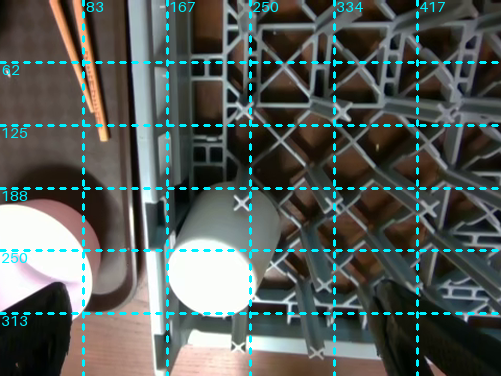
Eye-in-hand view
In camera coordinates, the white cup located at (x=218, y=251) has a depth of 20.6 cm.
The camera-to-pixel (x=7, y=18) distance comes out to 25.3 cm.
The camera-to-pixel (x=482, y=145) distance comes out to 27.5 cm.
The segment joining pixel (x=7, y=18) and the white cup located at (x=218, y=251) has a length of 25.5 cm.
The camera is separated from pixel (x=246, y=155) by 28.3 cm.
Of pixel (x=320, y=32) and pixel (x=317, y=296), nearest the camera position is pixel (x=320, y=32).
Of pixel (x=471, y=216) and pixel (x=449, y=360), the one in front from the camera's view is pixel (x=449, y=360).
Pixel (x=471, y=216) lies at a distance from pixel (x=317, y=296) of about 14.1 cm.
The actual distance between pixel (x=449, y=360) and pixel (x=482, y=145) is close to 25.9 cm.
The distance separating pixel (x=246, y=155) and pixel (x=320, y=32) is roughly 10.6 cm.
